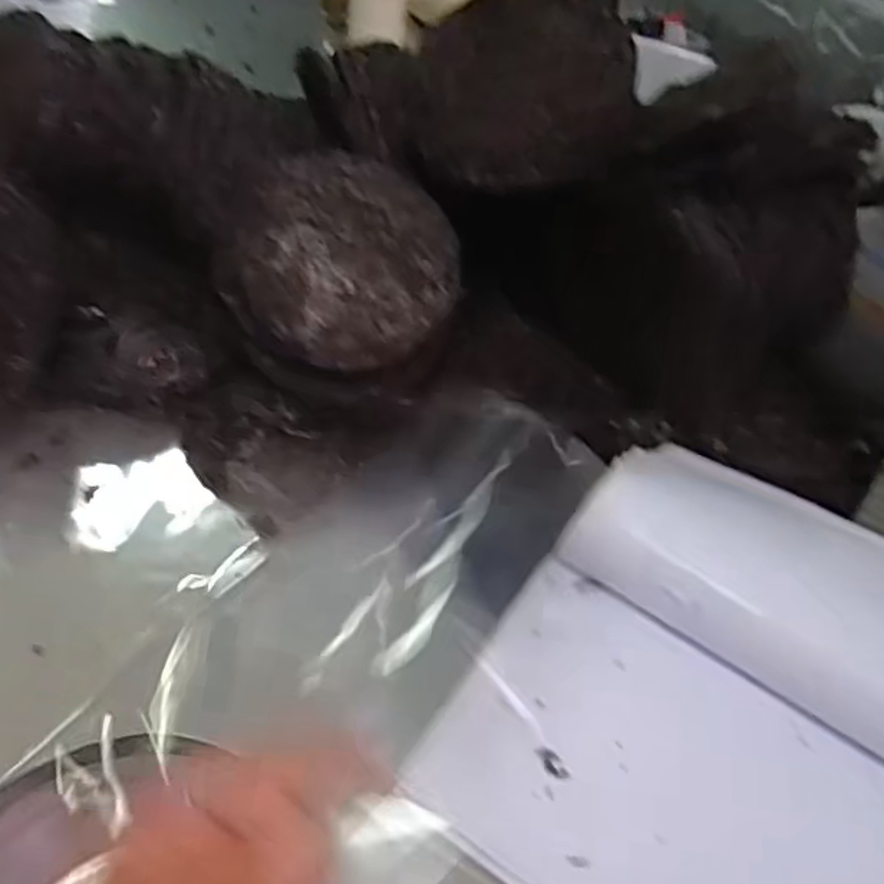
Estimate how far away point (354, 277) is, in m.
0.714
